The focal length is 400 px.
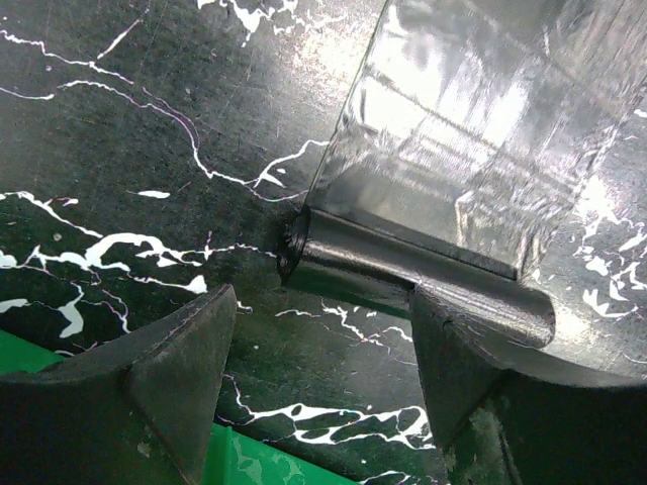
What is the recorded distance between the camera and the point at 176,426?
0.093m

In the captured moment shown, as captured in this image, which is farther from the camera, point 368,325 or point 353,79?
point 368,325

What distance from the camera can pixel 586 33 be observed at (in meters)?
0.149

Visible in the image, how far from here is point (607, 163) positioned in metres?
0.173

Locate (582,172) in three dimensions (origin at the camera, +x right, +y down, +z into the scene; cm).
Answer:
(11.4, -3.3, 17.3)

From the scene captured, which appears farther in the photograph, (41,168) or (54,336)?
(54,336)

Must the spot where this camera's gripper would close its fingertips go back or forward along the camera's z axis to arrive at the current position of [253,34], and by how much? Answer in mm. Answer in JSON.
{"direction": "back", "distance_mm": 21}

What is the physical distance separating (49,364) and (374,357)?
5.34 inches

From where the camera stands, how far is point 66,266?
145mm

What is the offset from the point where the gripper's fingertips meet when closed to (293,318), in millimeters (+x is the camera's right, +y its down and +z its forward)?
(-12, 12, 23)

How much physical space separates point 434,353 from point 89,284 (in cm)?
12.7

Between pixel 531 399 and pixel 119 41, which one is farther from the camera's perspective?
pixel 119 41

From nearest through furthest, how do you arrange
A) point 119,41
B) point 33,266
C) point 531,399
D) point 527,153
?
point 531,399
point 119,41
point 33,266
point 527,153

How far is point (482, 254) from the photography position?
0.179 meters

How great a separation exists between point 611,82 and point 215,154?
160mm

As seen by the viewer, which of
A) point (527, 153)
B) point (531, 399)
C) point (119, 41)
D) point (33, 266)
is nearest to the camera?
point (531, 399)

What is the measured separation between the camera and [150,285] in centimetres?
15.4

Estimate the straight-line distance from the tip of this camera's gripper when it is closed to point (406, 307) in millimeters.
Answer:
35

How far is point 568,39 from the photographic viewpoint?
0.148 m

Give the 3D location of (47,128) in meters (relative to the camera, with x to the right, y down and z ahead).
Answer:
(-0.090, -0.038, 0.127)

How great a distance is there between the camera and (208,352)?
4.63 inches

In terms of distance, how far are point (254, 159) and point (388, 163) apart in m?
0.052

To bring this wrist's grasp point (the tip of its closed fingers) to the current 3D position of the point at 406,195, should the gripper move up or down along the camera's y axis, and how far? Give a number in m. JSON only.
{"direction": "up", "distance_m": 0.040}

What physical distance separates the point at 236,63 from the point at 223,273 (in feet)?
0.255

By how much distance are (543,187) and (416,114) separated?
7.0cm

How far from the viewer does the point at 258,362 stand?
178 millimetres

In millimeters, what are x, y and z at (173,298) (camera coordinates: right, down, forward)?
(-61, 21, 158)
